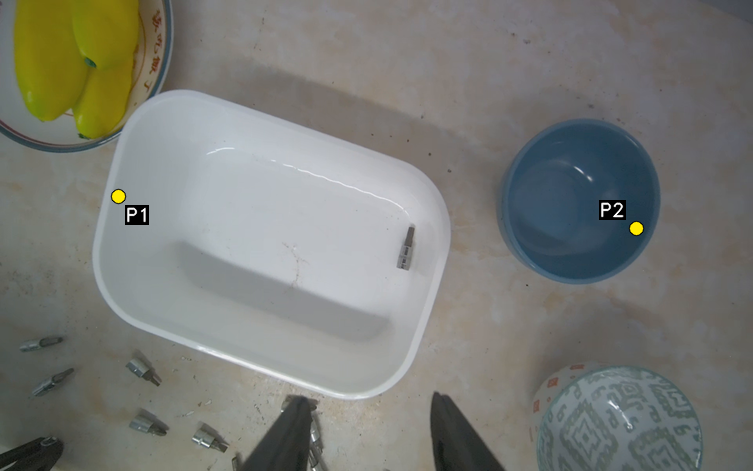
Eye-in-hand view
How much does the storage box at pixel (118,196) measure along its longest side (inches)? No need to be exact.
10 inches
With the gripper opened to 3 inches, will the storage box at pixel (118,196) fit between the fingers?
no
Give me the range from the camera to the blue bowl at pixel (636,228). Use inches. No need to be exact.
8 inches
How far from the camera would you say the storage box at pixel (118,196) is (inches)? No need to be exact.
7 inches
